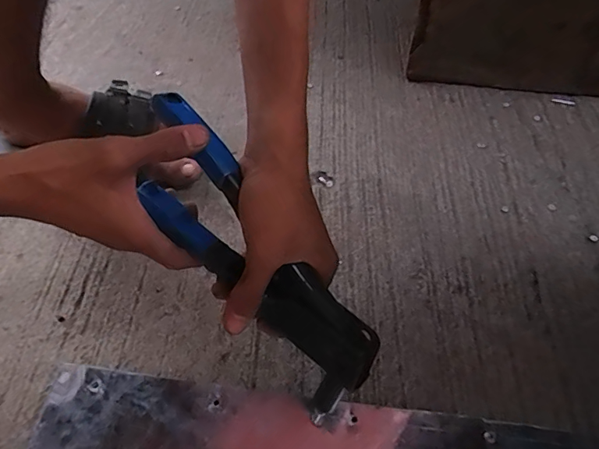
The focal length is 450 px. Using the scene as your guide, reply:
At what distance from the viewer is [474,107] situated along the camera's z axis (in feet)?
1.998

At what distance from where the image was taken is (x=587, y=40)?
567 mm

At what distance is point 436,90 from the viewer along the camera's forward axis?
24.57 inches

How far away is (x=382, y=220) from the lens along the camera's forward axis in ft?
1.621

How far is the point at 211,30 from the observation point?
70.3 cm

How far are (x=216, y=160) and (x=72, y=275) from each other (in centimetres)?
23.5

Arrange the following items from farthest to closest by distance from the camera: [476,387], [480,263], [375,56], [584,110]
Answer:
1. [375,56]
2. [584,110]
3. [480,263]
4. [476,387]

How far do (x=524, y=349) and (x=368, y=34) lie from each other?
52.3 centimetres

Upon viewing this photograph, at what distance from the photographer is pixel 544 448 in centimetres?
33.7

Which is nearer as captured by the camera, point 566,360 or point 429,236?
point 566,360

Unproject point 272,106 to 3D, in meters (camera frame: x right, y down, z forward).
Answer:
(-0.017, -0.075, 0.285)

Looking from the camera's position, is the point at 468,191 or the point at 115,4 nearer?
the point at 468,191

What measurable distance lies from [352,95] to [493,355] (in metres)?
0.376

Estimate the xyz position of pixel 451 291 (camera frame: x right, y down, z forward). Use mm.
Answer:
(150, 67, 446)

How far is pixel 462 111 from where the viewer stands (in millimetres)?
603

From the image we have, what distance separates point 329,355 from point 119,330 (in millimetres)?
223

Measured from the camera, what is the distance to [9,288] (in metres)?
0.435

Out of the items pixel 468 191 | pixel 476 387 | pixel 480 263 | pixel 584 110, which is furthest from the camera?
pixel 584 110

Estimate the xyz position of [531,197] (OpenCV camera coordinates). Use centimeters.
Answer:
(26.6, -3.1, 51.7)

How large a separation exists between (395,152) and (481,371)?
0.274m

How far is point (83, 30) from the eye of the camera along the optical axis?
0.689 meters

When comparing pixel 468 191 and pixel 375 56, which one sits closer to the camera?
pixel 468 191

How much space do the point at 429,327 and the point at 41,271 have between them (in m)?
0.382
